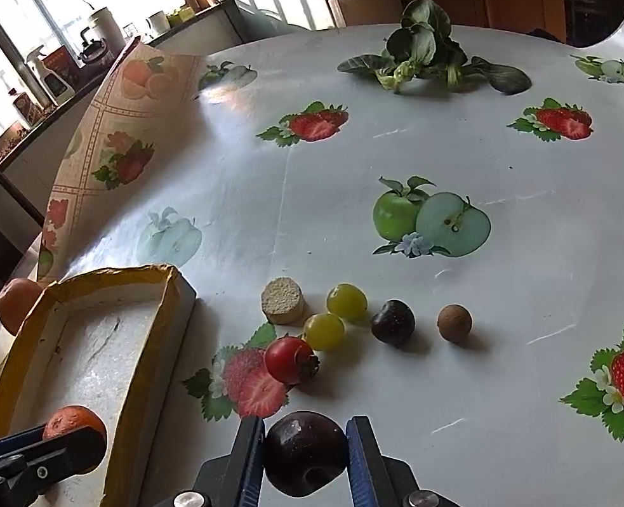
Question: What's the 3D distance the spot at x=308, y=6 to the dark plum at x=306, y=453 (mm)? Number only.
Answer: 1664

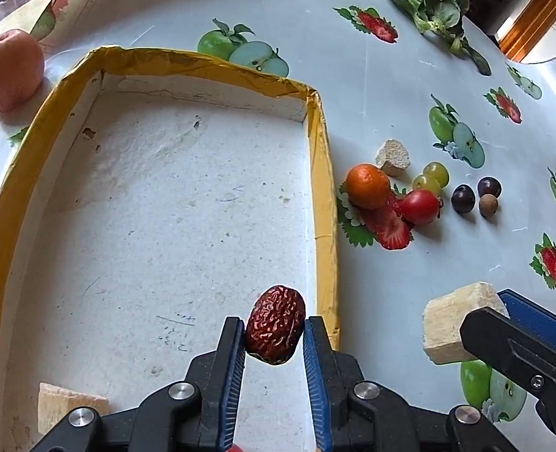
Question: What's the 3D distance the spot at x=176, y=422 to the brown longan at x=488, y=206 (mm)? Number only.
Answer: 330

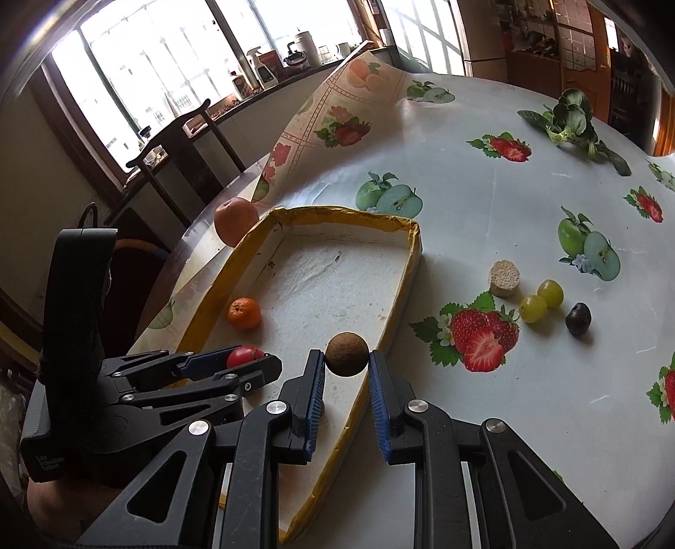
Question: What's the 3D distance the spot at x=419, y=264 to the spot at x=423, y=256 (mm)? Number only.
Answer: 11

